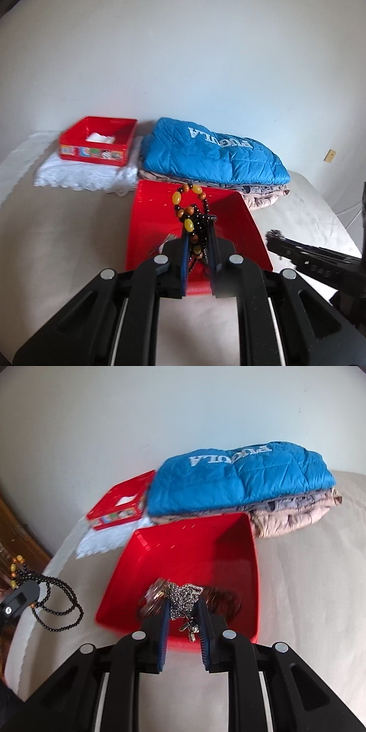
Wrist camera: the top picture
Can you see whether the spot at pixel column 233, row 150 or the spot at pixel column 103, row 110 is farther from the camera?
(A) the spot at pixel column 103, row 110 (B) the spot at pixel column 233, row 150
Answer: (A)
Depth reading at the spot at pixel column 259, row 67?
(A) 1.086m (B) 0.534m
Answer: (B)
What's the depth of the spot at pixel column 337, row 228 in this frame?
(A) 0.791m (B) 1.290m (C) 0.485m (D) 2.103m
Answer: (C)
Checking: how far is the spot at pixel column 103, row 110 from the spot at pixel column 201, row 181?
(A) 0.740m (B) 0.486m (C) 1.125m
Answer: (B)
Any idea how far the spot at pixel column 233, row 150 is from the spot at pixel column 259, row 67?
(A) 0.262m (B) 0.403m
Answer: (B)
